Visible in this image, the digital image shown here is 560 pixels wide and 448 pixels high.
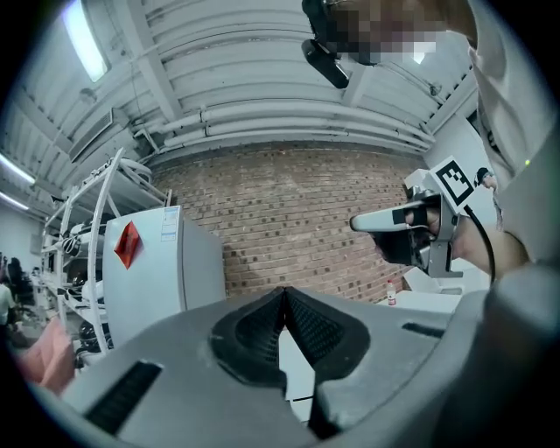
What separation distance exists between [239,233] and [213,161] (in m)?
0.868

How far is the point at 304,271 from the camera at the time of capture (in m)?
1.003

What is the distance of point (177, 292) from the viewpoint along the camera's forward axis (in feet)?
1.175

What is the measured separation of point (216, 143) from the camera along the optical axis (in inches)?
50.33

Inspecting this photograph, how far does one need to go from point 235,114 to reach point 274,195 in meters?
0.826

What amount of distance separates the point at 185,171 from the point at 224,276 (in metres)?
1.199

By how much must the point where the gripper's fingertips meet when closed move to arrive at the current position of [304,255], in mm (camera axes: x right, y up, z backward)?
(172, -196, -930)

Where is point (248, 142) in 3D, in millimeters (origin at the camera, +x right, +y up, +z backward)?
(-371, 931, -1343)

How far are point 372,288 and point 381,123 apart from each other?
1863mm

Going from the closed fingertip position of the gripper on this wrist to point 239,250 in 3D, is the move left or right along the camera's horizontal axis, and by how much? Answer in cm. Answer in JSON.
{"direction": "left", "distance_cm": 34.4}

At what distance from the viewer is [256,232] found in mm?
1065

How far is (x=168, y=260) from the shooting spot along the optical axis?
1.259 ft

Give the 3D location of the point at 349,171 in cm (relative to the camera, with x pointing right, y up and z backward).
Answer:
(74.9, 57.7, -131.6)

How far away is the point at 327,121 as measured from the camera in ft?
3.790

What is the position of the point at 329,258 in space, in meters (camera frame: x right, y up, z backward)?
(0.396, -0.286, -1.045)

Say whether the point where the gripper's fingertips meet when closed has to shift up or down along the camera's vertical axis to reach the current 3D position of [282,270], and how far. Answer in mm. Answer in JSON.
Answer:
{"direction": "down", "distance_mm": 310}

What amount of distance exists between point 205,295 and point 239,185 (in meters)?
0.947

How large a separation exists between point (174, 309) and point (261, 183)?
1106 millimetres

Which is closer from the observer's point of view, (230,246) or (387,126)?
(230,246)

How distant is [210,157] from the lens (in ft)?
4.167

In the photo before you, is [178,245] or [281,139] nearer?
[178,245]

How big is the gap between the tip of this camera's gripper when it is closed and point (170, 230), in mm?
524

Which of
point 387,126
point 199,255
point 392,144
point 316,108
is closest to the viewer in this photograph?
point 199,255

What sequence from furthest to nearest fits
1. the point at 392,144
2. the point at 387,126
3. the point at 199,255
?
the point at 392,144 > the point at 387,126 > the point at 199,255

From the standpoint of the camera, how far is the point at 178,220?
1.424ft

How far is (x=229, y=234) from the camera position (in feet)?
3.426
